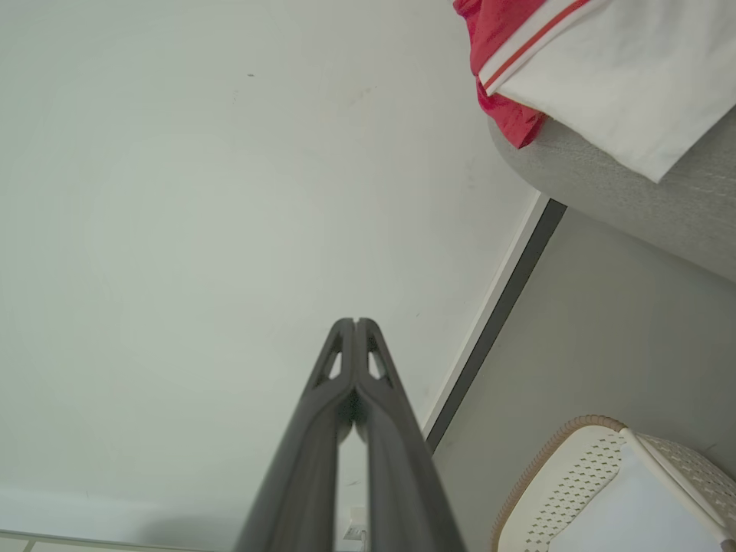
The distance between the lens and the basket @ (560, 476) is 441 millimetres.
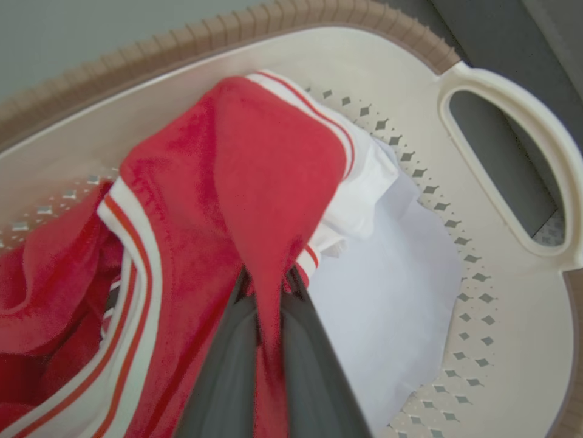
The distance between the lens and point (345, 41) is 155 millimetres.
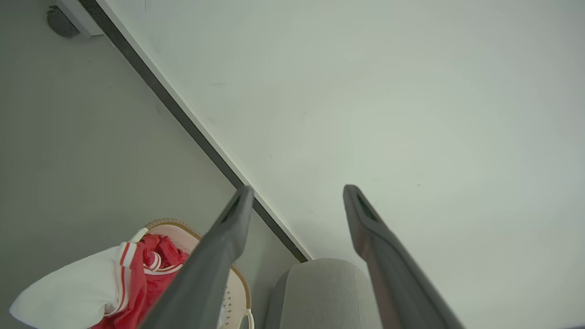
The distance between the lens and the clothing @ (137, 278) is 284 millimetres.
